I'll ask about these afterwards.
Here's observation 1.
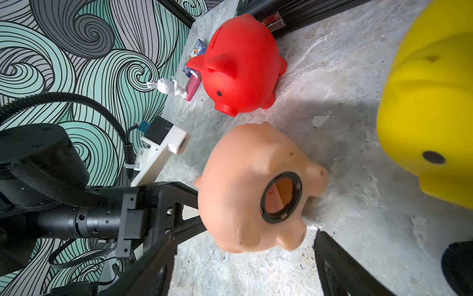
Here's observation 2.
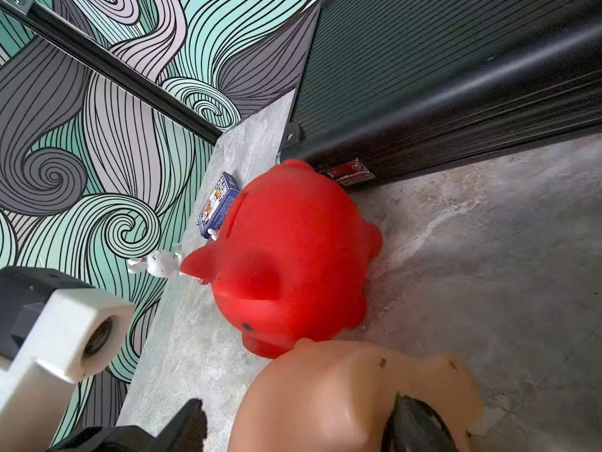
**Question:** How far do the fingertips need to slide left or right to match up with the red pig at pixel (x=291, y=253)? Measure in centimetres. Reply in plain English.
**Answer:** The horizontal offset in the image from the tool tip to the red pig at pixel (x=291, y=253) is 0.1 centimeters left.

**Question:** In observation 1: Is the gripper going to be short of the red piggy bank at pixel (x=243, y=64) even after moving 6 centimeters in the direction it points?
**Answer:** yep

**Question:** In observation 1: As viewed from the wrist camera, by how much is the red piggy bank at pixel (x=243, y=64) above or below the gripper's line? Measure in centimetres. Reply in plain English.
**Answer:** According to the wrist camera, the red piggy bank at pixel (x=243, y=64) sits relative to the claw's center line at 8.0 centimeters up.

